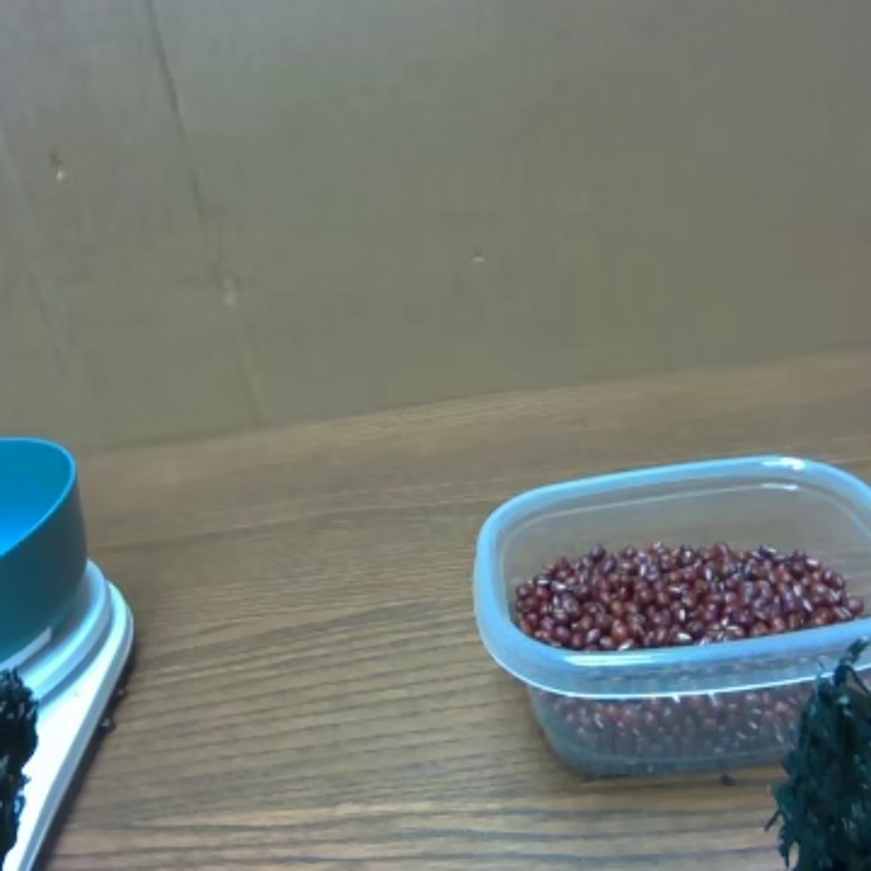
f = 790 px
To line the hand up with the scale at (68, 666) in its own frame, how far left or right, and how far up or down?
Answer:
Left: 0.159 meters / down: 0.171 meters.
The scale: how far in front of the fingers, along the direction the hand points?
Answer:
0.203 meters.
